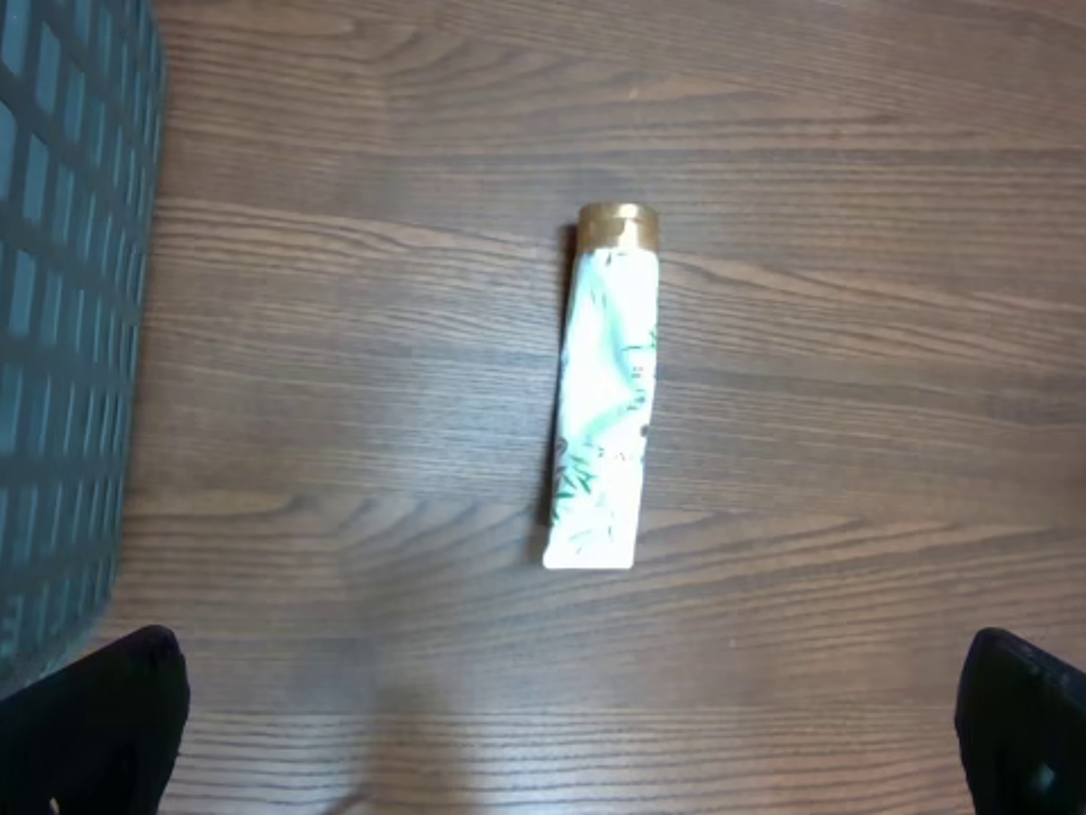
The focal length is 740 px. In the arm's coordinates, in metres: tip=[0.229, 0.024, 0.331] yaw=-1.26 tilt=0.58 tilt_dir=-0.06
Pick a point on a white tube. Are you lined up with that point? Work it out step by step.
White tube: pixel (609, 347)
Going straight down, the gripper lands at: (423, 514)
Gap right in the picture ≈ 0.101 m
Gap up in the picture ≈ 0.096 m
Picture right, in the arm's axes = (cos(yaw), sin(yaw)) = (cos(-1.26), sin(-1.26)) = (0.306, -0.952)
Picture up, in the arm's axes = (-sin(yaw), cos(yaw)) = (0.952, 0.306)
Move = gap right * picture right + gap up * picture up = 0.101 * (0.306, -0.952) + 0.096 * (0.952, 0.306) = (0.122, -0.067) m
Goal = tip + move = (0.229, 0.024) + (0.122, -0.067) = (0.351, -0.043) m
Distance to move = sqrt(0.122^2 + (-0.067)^2) = 0.139 m
Lined up (within 0.02 m)? 0.139 >= 0.02, so no
